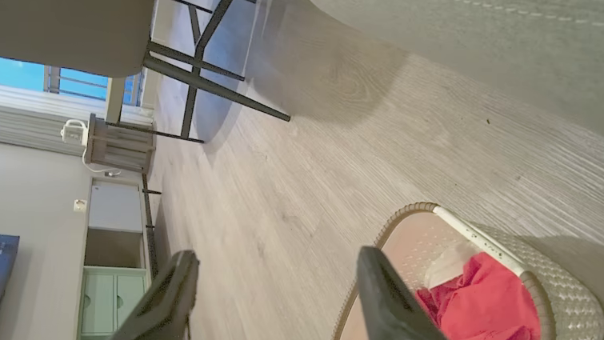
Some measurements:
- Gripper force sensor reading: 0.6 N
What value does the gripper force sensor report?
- 0.6 N
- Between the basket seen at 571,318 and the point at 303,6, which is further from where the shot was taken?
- The point at 303,6
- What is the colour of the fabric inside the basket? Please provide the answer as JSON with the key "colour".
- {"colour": "red"}
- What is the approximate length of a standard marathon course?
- Approximately 42.2 kilometres
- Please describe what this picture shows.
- The picture shows a tilted view of a room with a light wood-look floor, a basket holding red fabric, a dark-legged piece of furniture, and cabinets along a wall in the background, with two dark gripper fingers at the edge of the frame.
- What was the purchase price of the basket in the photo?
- The photo does not show what the basket cost, so its price cannot be determined.
